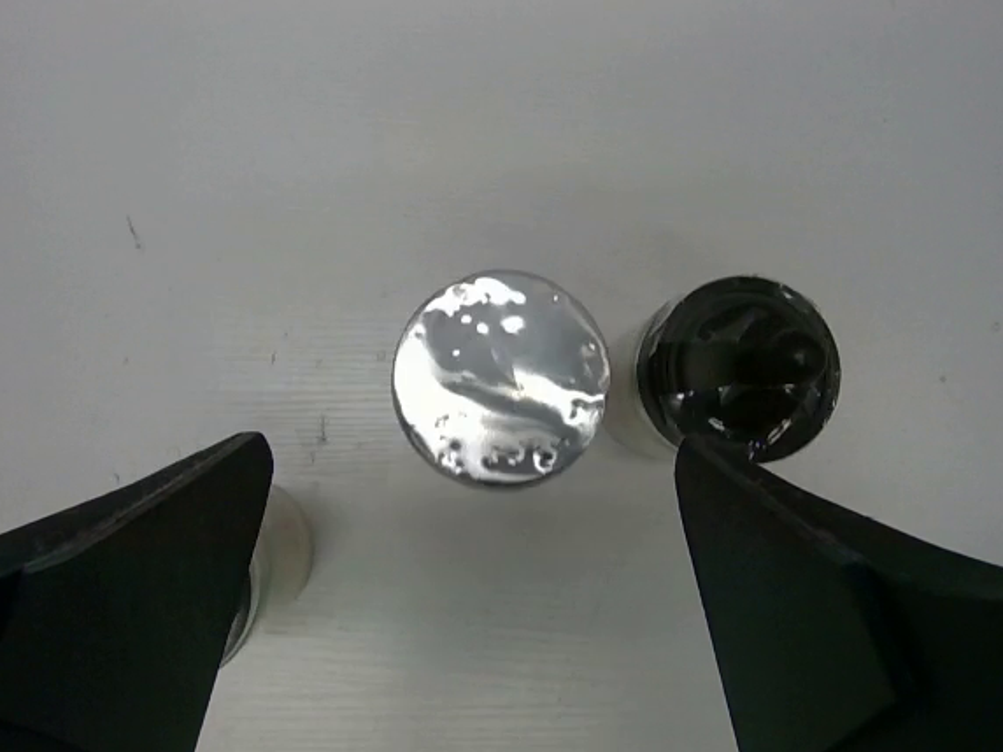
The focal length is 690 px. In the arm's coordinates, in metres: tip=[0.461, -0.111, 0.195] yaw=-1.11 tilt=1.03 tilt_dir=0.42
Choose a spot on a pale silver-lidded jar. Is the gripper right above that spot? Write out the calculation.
Pale silver-lidded jar: pixel (502, 360)
Spot straight below the gripper: (467, 454)
Offset right in the image ≈ 0.008 m
Offset up in the image ≈ 0.024 m
Image right, in the arm's axes = (cos(yaw), sin(yaw)) = (cos(-1.11), sin(-1.11)) = (0.445, -0.896)
Image up, in the arm's axes = (-sin(yaw), cos(yaw)) = (0.896, 0.445)
Move = offset right × image right + offset up × image up = 0.008 × (0.445, -0.896) + 0.024 × (0.896, 0.445) = (0.025, 0.004) m
Target = tip + move = (0.461, -0.111) + (0.025, 0.004) = (0.486, -0.107) m
Length of the move = √(0.025² + 0.004²) = 0.025 m
Lined up (within 0.02 m)? 0.025 ≥ 0.02, so no
